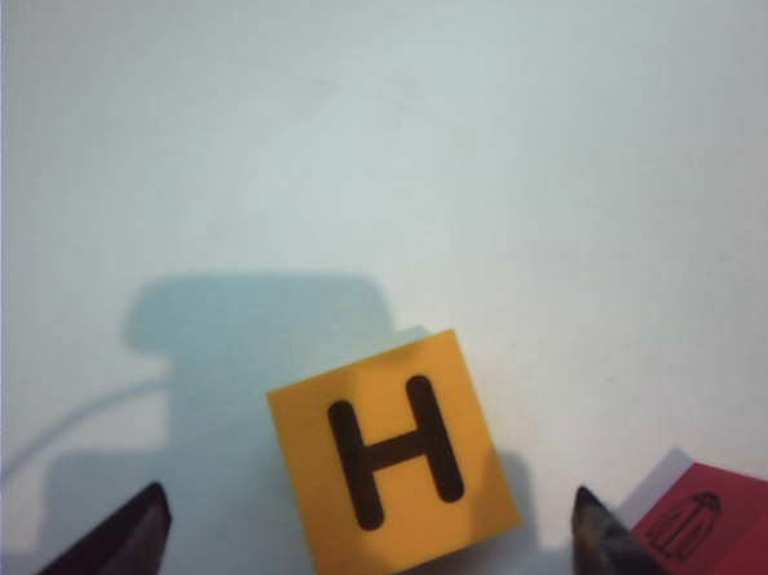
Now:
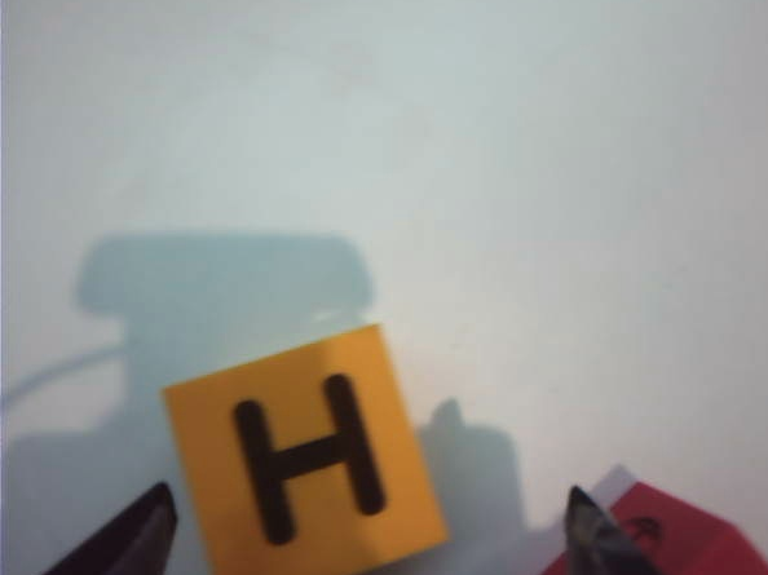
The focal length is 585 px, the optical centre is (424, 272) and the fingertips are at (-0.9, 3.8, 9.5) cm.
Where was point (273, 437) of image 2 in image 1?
[363, 433]
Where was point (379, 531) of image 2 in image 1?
[459, 517]
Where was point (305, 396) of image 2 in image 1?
[390, 396]
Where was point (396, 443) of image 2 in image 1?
[471, 436]
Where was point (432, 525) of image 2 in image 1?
[507, 510]
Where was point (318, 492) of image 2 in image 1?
[403, 482]
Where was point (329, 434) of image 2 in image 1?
[411, 430]
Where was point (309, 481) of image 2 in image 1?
[395, 472]
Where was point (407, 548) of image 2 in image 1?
[485, 531]
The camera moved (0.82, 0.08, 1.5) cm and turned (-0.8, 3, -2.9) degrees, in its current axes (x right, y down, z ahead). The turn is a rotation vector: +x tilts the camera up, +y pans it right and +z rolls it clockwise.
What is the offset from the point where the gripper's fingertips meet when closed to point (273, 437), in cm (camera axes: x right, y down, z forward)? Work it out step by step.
Same point in image 1: (363, 433)
Lens distortion: small
Without the rotation = (363, 433) rotated by (0.8, -3, 2.9) degrees = (324, 421)
Shift in x = 324 - 273 = 51 px
Pixels from centre = 324 - 424 = -100 px
Depth = (focal length · move right - pixels from centre · move ahead) / shift = (585 · 0.82 - (-100) · 1.5) / 51 = (479.7 - (-150)) / 51 = 629.7 / 51 = 12.3 cm
Right of the camera = (x - centre x) · depth / focal length = (273 - 424) · 12.3 / 585 = -3.2 cm
Down from the camera = (y - centre y) · depth / focal length = (437 - 272) · 12.3 / 585 = 3.5 cm
Offset = (right, down, depth) - fingertips = (-3.2, 3.5, 12.3) - (-0.9, 3.8, 9.5) = (-2.3, -0.3, 2.8) cm
Between the fingers? no
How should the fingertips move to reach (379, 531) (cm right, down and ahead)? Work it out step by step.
Same point in image 1: (459, 517)
Lens distortion: small
Without the rotation = (459, 517) rotated by (0.8, -3, 2.9) degrees = (416, 508)
Shift in x = 416 - 379 = 37 px
Pixels from centre = 416 - 424 = -8 px
Depth = (focal length · move right - pixels from centre · move ahead) / shift = (585 · 0.82 - (-8) · 1.5) / 37 = (479.7 - (-12)) / 37 = 491.7 / 37 = 13.3 cm
Right of the camera = (x - centre x) · depth / focal length = (379 - 424) · 13.3 / 585 = -1.0 cm
Down from the camera = (y - centre y) · depth / focal length = (531 - 272) · 13.3 / 585 = 5.9 cm
Offset = (right, down, depth) - fingertips = (-1.0, 5.9, 13.3) - (-0.9, 3.8, 9.5) = (-0.1, 2.1, 3.8) cm
Between the fingers? no
